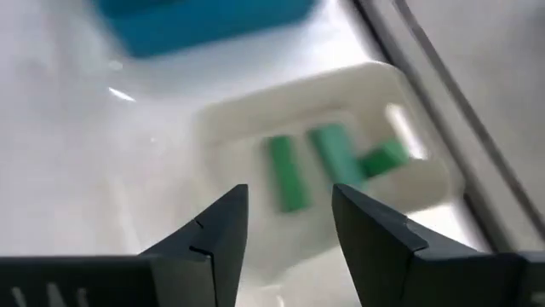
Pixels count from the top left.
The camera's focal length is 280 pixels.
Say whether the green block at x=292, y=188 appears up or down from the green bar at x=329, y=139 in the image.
Down.

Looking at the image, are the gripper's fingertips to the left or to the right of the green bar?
Left.

